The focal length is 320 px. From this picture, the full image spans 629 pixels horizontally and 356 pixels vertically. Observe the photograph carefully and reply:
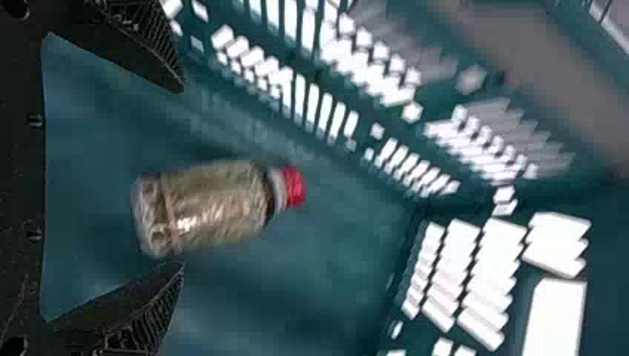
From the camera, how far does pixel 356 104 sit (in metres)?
0.258

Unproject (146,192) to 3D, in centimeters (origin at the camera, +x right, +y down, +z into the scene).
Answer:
(-12.4, 1.1, 23.5)

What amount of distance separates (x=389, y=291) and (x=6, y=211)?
0.343 m

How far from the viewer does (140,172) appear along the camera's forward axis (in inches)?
11.42

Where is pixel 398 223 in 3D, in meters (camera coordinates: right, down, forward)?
(0.099, 0.055, 0.380)

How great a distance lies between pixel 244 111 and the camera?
0.330m

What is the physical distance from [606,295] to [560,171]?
8.3cm

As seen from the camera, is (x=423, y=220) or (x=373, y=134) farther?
(x=423, y=220)

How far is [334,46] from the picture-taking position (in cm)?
21.0

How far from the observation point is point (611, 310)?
0.591ft

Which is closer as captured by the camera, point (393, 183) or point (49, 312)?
point (49, 312)

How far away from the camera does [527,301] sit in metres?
0.224

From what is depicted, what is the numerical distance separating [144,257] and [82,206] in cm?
6.7

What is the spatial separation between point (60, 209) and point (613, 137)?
0.393m

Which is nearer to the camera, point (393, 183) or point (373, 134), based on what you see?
point (373, 134)

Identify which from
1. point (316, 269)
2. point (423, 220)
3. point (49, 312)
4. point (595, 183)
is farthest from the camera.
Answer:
point (423, 220)

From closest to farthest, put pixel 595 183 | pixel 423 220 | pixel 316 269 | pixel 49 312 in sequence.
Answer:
pixel 595 183, pixel 49 312, pixel 316 269, pixel 423 220

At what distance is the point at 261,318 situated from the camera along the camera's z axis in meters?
0.309

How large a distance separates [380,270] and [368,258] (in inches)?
0.81

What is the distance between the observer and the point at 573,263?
0.209 m

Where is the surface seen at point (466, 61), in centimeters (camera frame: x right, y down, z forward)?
(8.4, -6.4, 17.7)

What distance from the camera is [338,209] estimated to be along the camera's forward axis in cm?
35.4

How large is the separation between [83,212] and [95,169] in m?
0.038
